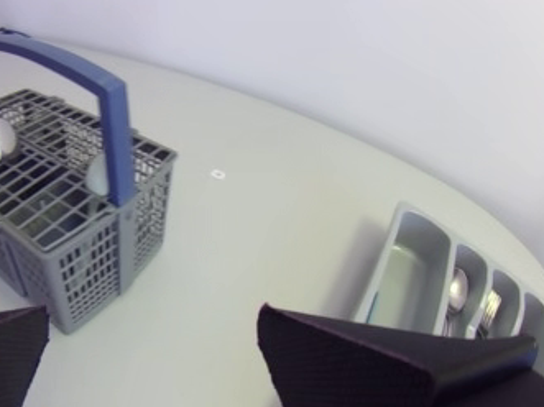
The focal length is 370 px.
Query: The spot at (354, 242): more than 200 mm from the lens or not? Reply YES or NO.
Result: YES.
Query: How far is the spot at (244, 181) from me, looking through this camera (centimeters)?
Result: 49.6 cm.
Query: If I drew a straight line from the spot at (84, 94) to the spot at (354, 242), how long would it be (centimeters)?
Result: 50.1 cm.
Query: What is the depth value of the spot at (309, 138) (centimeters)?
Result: 62.9 cm.
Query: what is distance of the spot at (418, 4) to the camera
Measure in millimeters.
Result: 525 mm.
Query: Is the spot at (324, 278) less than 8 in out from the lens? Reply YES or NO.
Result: NO.
